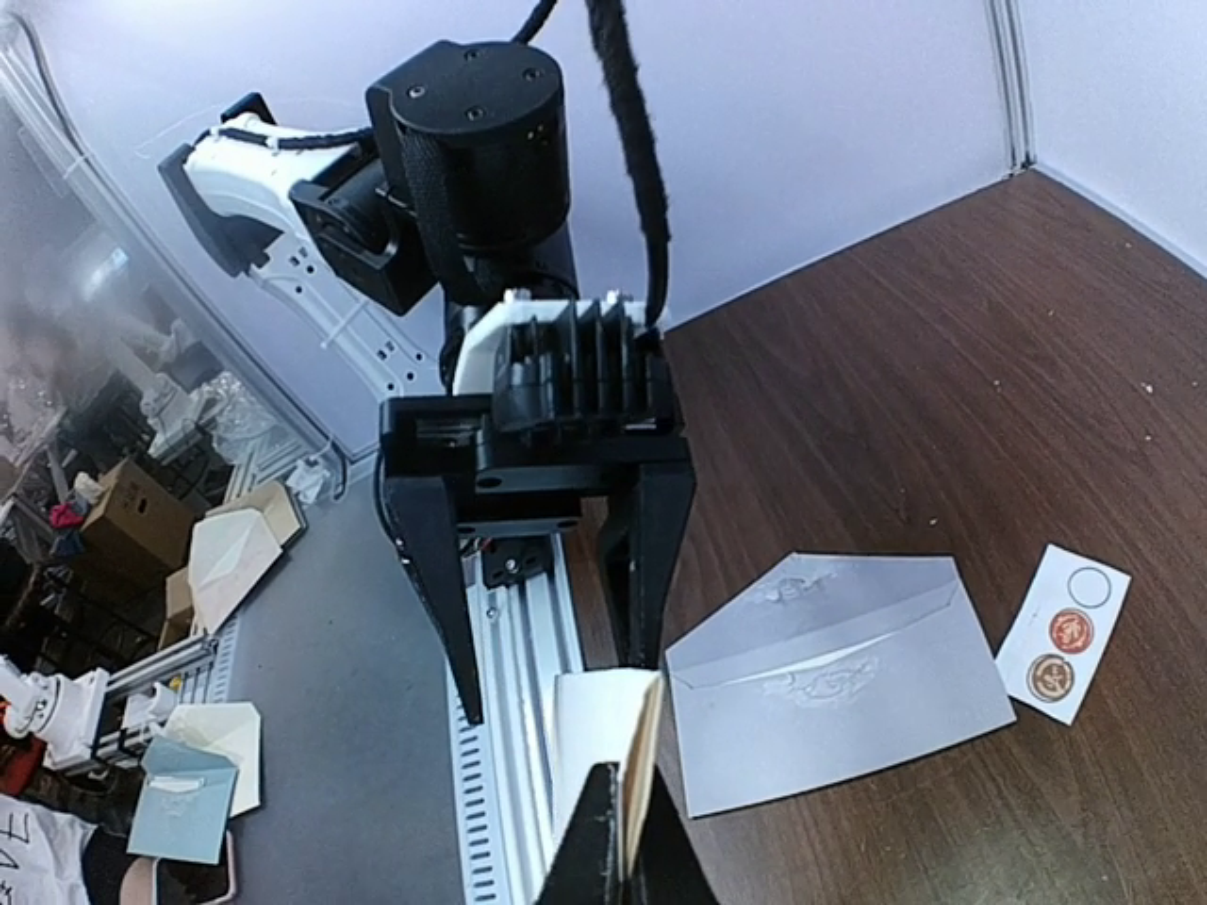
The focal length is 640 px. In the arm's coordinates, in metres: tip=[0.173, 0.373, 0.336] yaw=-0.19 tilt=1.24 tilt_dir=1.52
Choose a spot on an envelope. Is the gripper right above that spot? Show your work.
Envelope: at (849, 668)
Spot straight below the gripper: (832, 898)
Error right in the picture ≈ 0.034 m
Error up in the picture ≈ 0.149 m
Picture right, in the arm's axes = (cos(yaw), sin(yaw)) = (cos(-0.19), sin(-0.19)) = (0.982, -0.189)
Picture up, in the arm's axes = (-sin(yaw), cos(yaw)) = (0.189, 0.982)
Move = error right * picture right + error up * picture up = 0.034 * (0.982, -0.189) + 0.149 * (0.189, 0.982) = (0.062, 0.140) m
Goal = tip + move = (0.173, 0.373) + (0.062, 0.140) = (0.235, 0.513) m
Distance to move = sqrt(0.062^2 + 0.140^2) = 0.153 m
Lined up (within 0.02 m)? 0.153 >= 0.02, so no
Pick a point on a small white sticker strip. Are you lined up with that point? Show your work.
Small white sticker strip: at (1049, 655)
Spot straight below the gripper: (832, 898)
Error right in the picture ≈ 0.167 m
Error up in the picture ≈ 0.116 m
Picture right, in the arm's axes = (cos(yaw), sin(yaw)) = (cos(-0.19), sin(-0.19)) = (0.982, -0.189)
Picture up, in the arm's axes = (-sin(yaw), cos(yaw)) = (0.189, 0.982)
Move = error right * picture right + error up * picture up = 0.167 * (0.982, -0.189) + 0.116 * (0.189, 0.982) = (0.186, 0.082) m
Goal = tip + move = (0.173, 0.373) + (0.186, 0.082) = (0.359, 0.455) m
Distance to move = sqrt(0.186^2 + 0.082^2) = 0.203 m
Lined up (within 0.02 m)? 0.203 >= 0.02, so no
